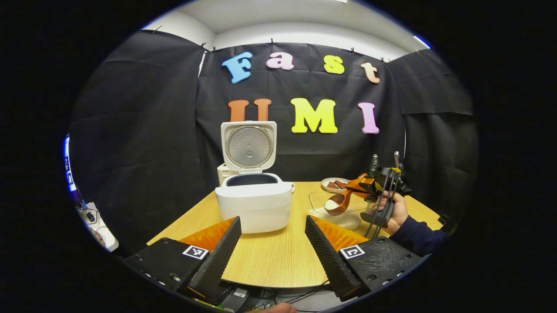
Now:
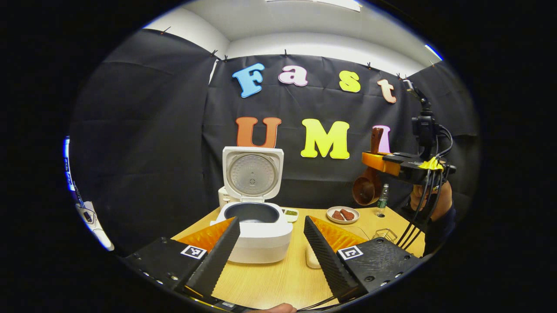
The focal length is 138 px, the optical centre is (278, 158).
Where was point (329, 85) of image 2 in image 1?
[315, 68]
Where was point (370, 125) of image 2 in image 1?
[355, 102]
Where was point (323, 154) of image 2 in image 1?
[313, 129]
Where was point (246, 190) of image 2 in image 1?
[245, 162]
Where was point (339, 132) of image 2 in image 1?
[326, 109]
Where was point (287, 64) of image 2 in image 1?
[274, 51]
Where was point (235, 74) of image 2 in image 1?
[224, 63]
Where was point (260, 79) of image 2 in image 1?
[249, 65]
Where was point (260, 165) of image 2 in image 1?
[256, 137]
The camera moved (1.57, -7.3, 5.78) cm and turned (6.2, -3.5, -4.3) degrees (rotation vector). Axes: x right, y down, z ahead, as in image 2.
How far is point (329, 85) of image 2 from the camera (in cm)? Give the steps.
In image 1: (315, 68)
Lens distortion: too large to triangulate
Depth ≈ 89.4 cm
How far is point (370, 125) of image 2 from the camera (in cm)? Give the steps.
In image 1: (355, 102)
Lens distortion: too large to triangulate
Depth ≈ 86.1 cm
